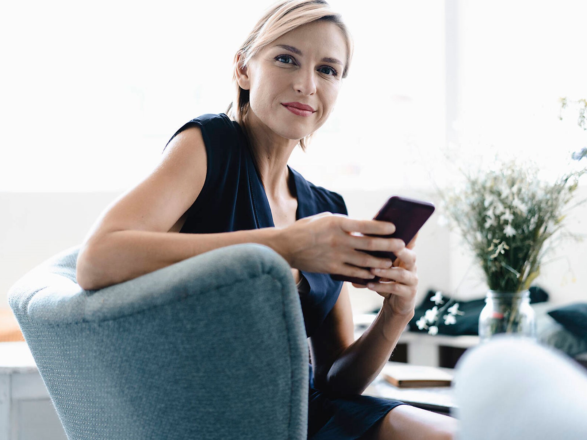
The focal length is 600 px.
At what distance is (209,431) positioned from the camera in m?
0.62

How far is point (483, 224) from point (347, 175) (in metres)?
2.60

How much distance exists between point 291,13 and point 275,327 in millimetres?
746

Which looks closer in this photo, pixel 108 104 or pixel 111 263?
pixel 111 263

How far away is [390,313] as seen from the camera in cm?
106

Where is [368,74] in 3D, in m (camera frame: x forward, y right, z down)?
(4.11, 0.51, -1.00)

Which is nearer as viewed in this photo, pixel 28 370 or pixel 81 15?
pixel 28 370

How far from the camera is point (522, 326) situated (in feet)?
4.47

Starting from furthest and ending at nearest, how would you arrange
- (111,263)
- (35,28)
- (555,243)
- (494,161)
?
(35,28)
(555,243)
(494,161)
(111,263)

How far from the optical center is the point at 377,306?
3719 mm

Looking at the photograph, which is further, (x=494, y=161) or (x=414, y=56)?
(x=414, y=56)

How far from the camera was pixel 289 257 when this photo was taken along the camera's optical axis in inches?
29.9

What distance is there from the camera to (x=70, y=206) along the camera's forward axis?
348 centimetres

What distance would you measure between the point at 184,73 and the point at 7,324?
193 centimetres

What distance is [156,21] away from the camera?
12.6 feet

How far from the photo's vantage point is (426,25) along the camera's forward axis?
4102 mm

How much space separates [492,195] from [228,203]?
70 centimetres

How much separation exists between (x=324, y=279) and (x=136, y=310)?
0.57 m

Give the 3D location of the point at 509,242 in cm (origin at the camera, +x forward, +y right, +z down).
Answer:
(140, 50, 5)

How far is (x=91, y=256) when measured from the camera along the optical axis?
2.42ft

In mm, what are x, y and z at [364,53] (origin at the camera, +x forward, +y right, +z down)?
(4117, 489, -1144)

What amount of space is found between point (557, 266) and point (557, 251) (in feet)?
0.51

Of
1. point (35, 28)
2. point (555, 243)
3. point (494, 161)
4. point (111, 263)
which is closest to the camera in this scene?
point (111, 263)
